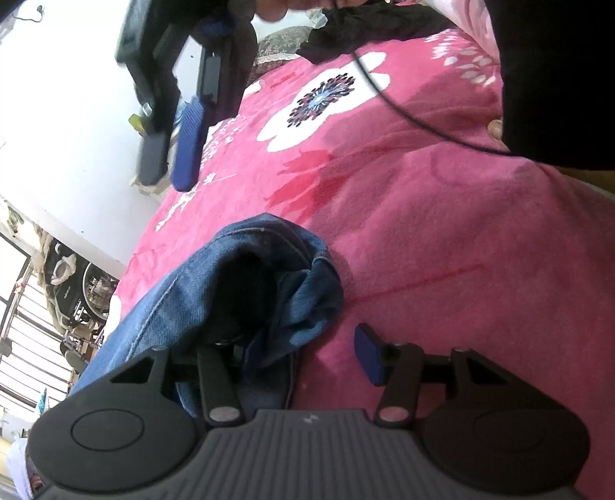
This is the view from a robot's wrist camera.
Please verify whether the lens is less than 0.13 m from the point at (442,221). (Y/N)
N.
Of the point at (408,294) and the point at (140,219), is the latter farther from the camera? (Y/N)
Y.
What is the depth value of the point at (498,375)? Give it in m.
0.069 m.
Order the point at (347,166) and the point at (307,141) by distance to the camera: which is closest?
The point at (347,166).
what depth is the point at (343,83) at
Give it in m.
0.365 m.
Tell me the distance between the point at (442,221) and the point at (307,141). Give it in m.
0.221 m.
